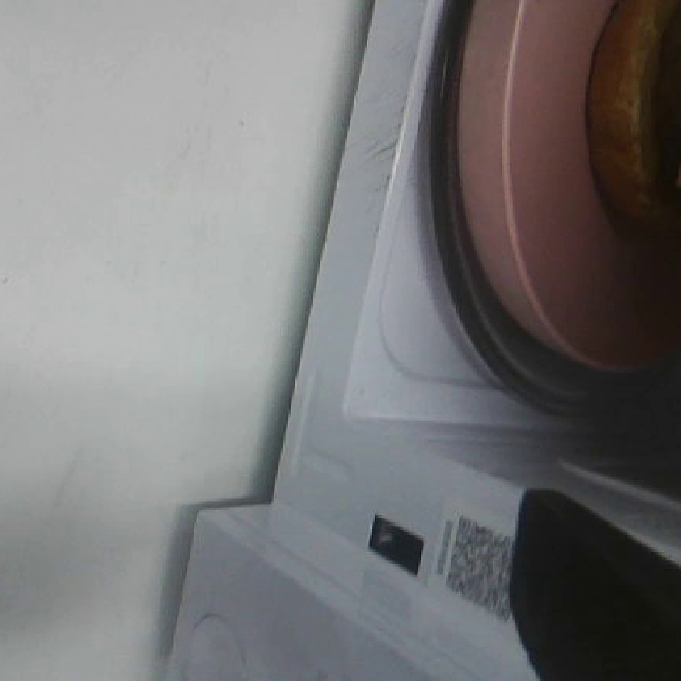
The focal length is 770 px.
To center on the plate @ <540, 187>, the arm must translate right.
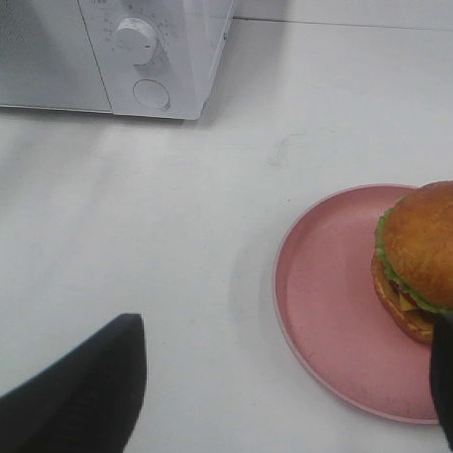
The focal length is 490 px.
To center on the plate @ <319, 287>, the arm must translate right.
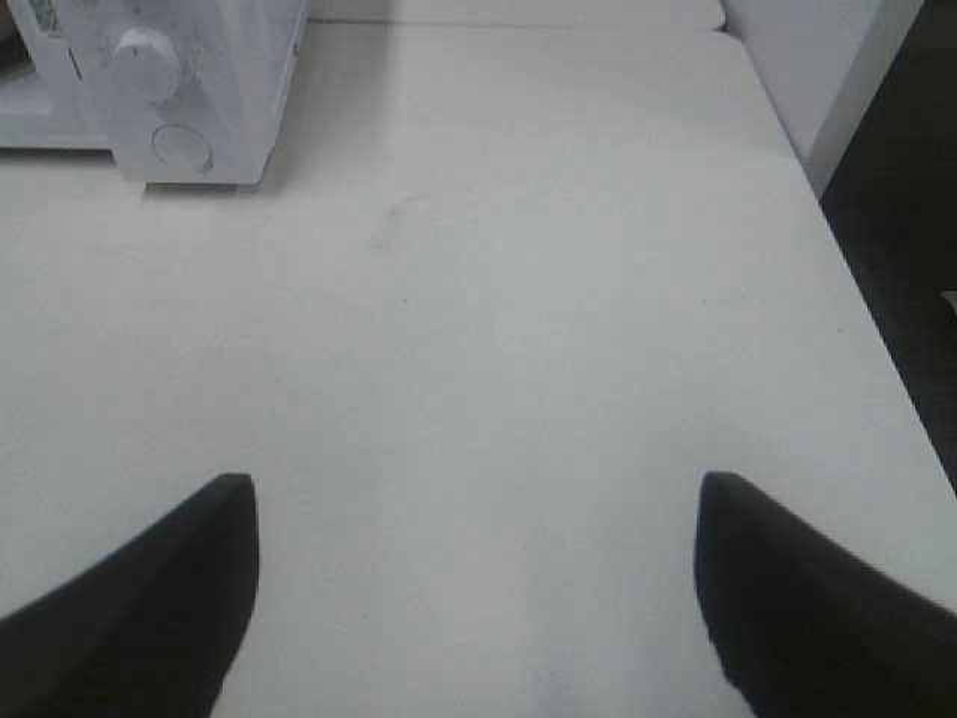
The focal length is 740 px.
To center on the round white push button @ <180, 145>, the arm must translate left.
